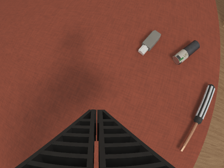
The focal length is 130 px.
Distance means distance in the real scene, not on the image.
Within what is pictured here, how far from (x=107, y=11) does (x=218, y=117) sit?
3.668 ft

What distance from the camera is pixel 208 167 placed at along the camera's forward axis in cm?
73.9

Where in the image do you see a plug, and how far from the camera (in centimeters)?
(149,42), 22.5 centimeters

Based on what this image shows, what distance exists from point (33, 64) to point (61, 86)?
0.294ft

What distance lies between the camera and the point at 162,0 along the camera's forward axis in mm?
265

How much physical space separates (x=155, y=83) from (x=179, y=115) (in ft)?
0.23

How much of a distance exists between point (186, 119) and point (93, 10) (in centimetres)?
28.9

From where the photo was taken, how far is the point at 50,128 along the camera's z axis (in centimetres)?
21.5

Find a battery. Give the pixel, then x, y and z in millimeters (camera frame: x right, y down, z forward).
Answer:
(185,52), at (132, -54, 211)

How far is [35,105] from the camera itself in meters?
0.23

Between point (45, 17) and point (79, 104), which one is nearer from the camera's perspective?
point (79, 104)

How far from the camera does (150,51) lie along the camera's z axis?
0.23 metres

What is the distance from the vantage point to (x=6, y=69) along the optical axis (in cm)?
25.3

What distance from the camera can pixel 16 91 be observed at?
0.779ft

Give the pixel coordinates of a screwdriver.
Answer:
[200, 112]

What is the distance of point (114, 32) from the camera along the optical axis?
0.25m

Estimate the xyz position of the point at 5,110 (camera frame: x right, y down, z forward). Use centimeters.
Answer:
(-23.3, 6.2, 22.9)

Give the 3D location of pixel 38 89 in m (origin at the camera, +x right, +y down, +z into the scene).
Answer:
(-0.142, 0.012, 0.234)

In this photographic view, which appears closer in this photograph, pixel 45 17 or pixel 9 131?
pixel 9 131
